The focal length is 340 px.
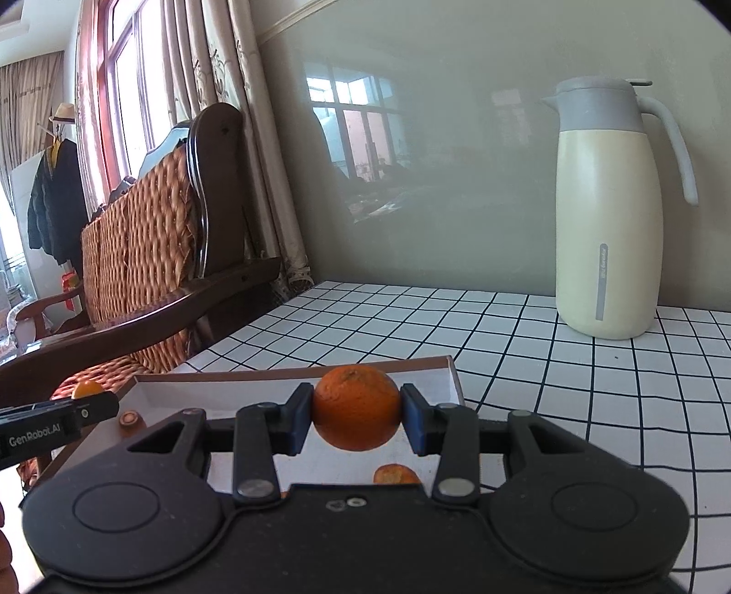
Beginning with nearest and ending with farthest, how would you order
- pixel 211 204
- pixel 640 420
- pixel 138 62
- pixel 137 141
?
pixel 640 420 → pixel 211 204 → pixel 138 62 → pixel 137 141

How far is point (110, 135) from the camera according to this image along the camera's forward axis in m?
1.363

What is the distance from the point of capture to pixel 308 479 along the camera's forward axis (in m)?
0.218

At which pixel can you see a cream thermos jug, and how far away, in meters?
(610, 214), 0.246 meters

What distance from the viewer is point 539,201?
40.1cm

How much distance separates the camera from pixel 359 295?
21.46 inches

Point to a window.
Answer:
(133, 82)

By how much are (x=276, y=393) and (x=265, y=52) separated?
0.675 meters

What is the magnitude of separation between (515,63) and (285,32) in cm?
45.2

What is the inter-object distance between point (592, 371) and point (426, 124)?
403 millimetres

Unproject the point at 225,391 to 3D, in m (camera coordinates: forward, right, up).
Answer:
(0.297, -0.124, -0.075)

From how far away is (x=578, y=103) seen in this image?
231 millimetres

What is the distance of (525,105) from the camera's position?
0.355 meters

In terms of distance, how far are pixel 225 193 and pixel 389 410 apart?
58.8 cm

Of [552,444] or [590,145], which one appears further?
[590,145]

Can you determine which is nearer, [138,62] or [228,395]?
[228,395]

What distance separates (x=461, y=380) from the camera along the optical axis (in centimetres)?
29.6

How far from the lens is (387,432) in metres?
0.121

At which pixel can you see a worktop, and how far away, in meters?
(525, 360), 0.300 meters

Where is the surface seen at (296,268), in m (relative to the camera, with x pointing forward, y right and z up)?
(0.677, -0.123, 0.085)
